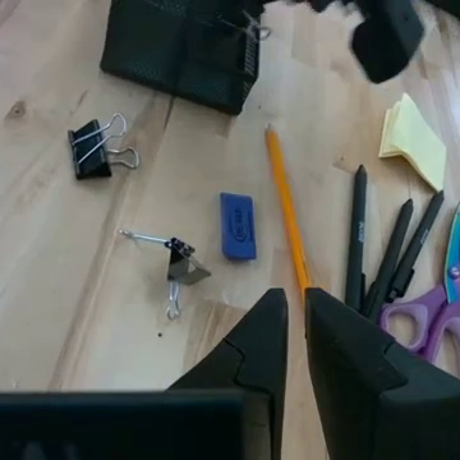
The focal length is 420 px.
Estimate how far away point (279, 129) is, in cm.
33.4
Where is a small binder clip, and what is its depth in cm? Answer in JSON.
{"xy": [95, 157], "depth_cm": 24.0}
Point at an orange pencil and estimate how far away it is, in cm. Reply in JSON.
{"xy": [274, 145], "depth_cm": 31.8}
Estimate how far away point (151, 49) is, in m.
0.300
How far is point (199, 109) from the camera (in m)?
0.310
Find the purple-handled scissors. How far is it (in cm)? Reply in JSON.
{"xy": [436, 308], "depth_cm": 29.2}
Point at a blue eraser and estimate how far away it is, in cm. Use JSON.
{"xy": [237, 203], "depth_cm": 27.2}
